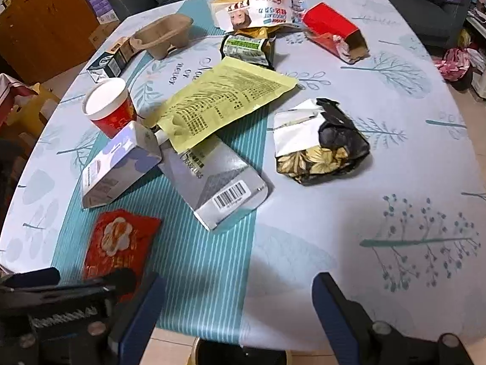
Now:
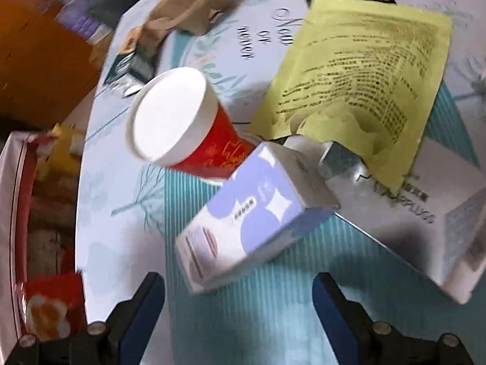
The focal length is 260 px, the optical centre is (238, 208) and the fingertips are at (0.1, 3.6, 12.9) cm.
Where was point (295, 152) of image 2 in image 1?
[152, 132]
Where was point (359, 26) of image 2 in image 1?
[227, 78]
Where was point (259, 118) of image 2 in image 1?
[152, 117]
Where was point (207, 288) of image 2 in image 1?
[90, 197]
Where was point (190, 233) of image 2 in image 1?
[91, 164]
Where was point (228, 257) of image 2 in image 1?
[102, 169]
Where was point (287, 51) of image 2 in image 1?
[188, 85]
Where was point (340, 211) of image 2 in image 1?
[162, 163]
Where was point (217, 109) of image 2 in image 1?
[124, 100]
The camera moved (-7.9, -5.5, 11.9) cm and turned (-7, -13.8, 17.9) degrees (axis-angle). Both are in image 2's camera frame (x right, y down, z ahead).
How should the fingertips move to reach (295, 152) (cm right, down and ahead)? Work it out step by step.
Same point in image 1: (152, 132)
Lens distortion: too large to triangulate
Depth by eye ≈ 11.7 cm
Right of the camera ≈ 2.7 cm
Down from the camera ≈ -2.6 cm
Offset = (right, down, depth) − fingertips = (2.7, -2.6, 11.7) − (0.1, 3.6, 12.9) = (2.6, -6.2, -1.2) cm
Would the fingertips close on that exact spot? no
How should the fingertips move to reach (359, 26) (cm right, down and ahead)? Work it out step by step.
Same point in image 1: (227, 78)
Lens distortion: too large to triangulate
Depth by eye ≈ 12.5 cm
Right of the camera ≈ 8.0 cm
Down from the camera ≈ -12.0 cm
Offset = (right, down, depth) − fingertips = (8.0, -12.0, 12.5) − (0.1, 3.6, 12.9) = (7.9, -15.6, -0.4) cm
Would the fingertips close on that exact spot? no
